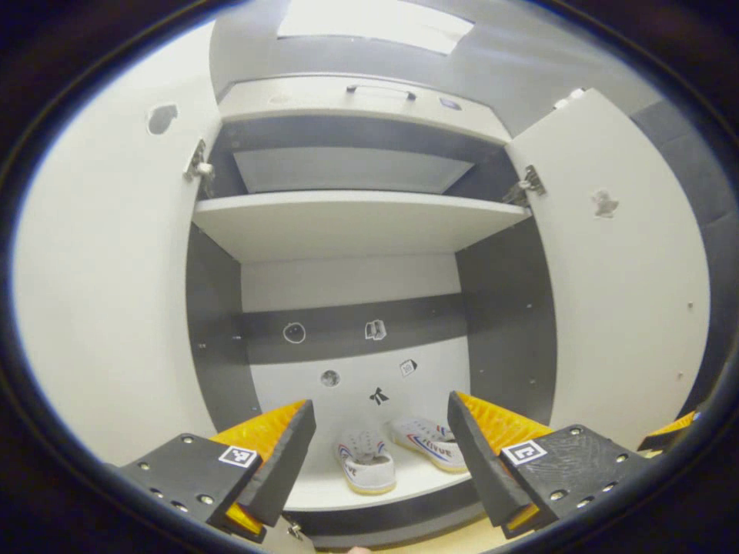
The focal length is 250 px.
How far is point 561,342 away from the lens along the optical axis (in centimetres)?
30.2

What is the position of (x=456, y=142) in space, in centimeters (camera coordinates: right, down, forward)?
(15.7, -28.2, 36.8)

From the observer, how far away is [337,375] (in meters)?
0.478

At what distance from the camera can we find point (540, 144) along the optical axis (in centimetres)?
28.4

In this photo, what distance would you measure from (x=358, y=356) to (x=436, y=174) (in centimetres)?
51.9

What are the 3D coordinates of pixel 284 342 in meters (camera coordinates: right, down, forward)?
(-0.176, 0.153, 0.467)

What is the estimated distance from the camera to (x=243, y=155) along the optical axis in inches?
14.44

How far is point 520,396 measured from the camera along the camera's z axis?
1.248 feet

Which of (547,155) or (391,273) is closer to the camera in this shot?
(547,155)

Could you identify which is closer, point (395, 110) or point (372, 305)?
point (395, 110)

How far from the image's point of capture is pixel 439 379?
0.526 metres

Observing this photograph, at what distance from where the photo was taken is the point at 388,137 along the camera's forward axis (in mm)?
355

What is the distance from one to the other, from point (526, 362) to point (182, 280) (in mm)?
566

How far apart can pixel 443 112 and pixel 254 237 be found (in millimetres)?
406

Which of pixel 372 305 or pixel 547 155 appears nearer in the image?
pixel 547 155

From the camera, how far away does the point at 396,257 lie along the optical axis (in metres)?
0.562

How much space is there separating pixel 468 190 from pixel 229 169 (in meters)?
0.511

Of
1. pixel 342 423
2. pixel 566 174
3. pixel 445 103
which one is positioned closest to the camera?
pixel 566 174

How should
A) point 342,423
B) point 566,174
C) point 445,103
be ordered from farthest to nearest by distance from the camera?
point 342,423, point 445,103, point 566,174

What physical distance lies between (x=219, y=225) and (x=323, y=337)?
31.9cm

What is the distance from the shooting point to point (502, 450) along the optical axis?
6.7 cm

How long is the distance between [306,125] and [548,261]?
46.2 cm

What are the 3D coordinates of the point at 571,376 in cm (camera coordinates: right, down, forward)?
(33.4, 18.8, 27.0)
